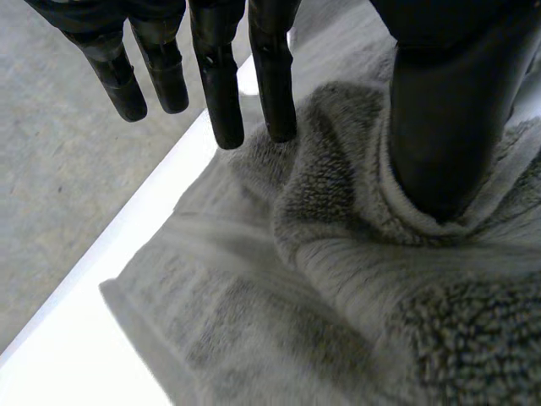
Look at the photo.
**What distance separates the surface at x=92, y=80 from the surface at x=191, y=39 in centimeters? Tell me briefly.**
Around 20.9cm, point to point.

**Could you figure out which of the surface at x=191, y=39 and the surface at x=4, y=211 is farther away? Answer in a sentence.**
I think the surface at x=191, y=39.

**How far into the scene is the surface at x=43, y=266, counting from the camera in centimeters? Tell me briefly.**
About 56.6cm.

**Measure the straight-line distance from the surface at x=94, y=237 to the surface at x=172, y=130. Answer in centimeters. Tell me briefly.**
Just about 25.1cm.

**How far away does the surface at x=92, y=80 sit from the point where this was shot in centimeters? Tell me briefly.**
Approximately 58.2cm.

